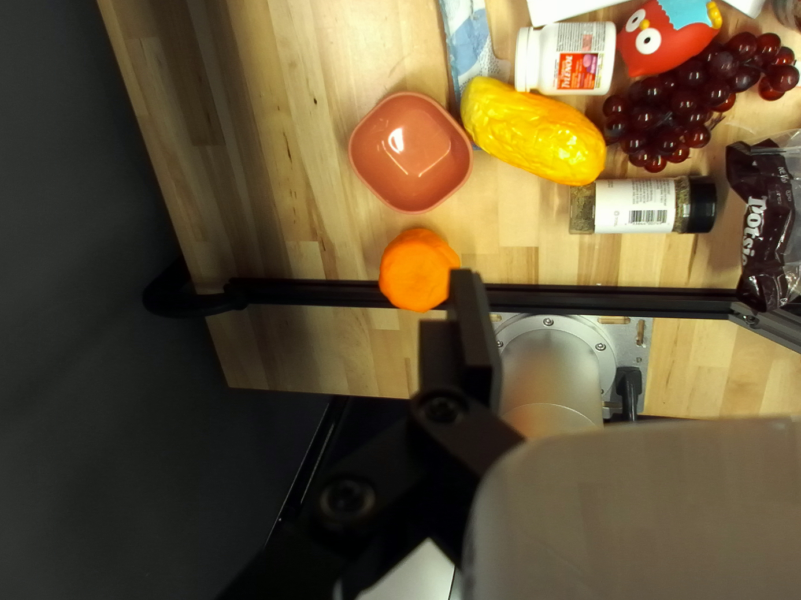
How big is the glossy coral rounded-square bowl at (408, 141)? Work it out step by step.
Physical size ~ 9.5 cm
Edges: (371, 111), (450, 195)
Size in pixels = sqrt((450 - 371)**2 + (195 - 111)**2) = 115 px
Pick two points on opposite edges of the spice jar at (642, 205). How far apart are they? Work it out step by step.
Physical size ~ 4.1 cm
Edges: (642, 180), (643, 233)
Size in pixels = sqrt((643 - 642)**2 + (233 - 180)**2) = 53 px
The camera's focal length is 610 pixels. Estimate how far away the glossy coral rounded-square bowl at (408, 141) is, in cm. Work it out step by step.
Distance = focal length * physical size / size in pixels = 610 * 9.5 / 115 = 50.4 cm
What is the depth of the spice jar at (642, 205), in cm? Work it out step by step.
Distance = focal length * physical size / size in pixels = 610 * 4.1 / 53 = 47.2 cm
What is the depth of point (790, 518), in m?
0.066
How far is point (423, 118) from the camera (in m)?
0.497
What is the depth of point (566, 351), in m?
0.538
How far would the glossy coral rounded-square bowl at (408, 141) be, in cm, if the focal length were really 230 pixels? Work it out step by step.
Distance = focal length * physical size / size in pixels = 230 * 9.5 / 115 = 19.0 cm
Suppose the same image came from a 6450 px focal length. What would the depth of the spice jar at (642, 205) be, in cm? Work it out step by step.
Distance = focal length * physical size / size in pixels = 6450 * 4.1 / 53 = 499.0 cm
